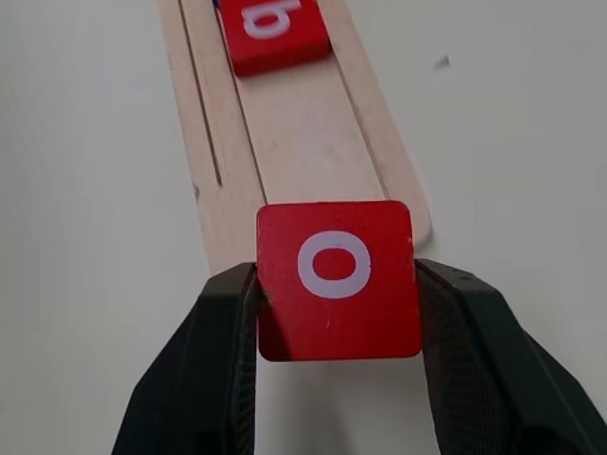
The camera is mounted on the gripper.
Query: Depth check: is the point at 241,324 in front of the point at 117,313 from the camera's point of view?
Result: yes
Query: Camera distance of the point at 33,338?
Result: Roughly 128 mm.
Query: How far is the point at 425,42 from where the picture was taken?
Result: Approximately 155 mm.
Query: Give me the range from the camera to the point at 54,409.
Result: About 121 mm.
